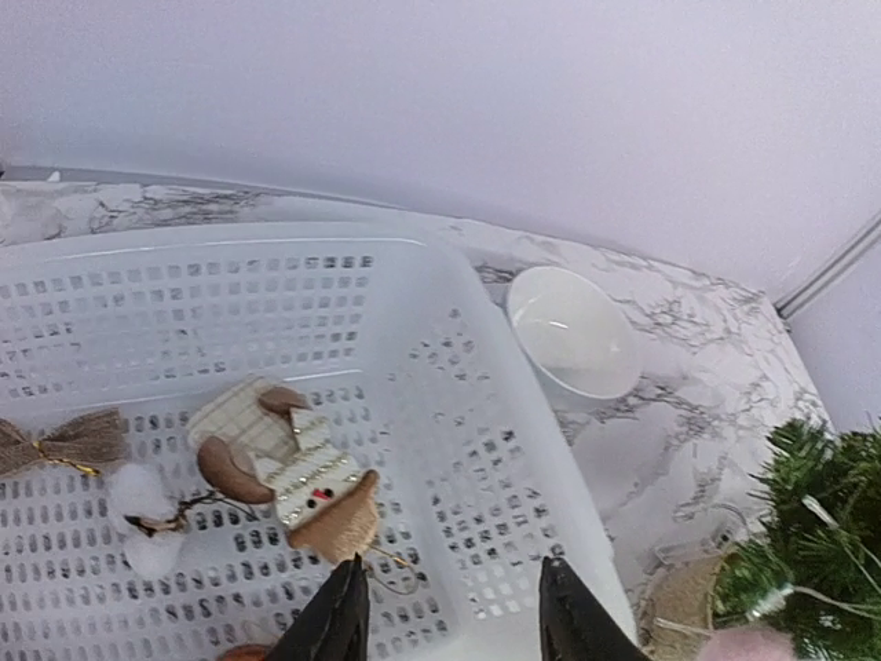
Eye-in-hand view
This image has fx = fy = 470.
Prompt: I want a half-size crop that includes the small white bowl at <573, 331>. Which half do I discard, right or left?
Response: Left

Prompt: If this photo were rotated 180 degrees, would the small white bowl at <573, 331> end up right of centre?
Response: No

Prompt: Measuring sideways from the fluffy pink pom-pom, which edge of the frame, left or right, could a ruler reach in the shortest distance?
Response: Right

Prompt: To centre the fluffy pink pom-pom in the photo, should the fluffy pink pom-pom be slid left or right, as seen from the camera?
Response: Left

